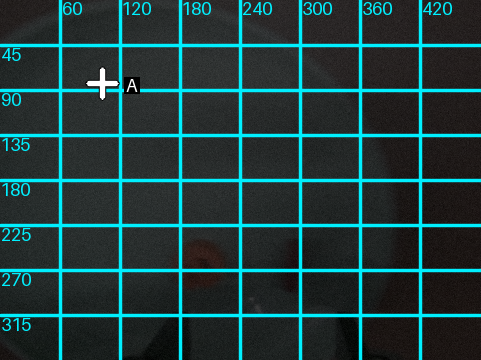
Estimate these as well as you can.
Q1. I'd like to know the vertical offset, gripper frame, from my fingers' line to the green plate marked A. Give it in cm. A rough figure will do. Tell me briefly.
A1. Just 11 centimeters up.

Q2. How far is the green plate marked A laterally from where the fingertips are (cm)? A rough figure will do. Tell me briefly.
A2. Something like 6 centimeters left.

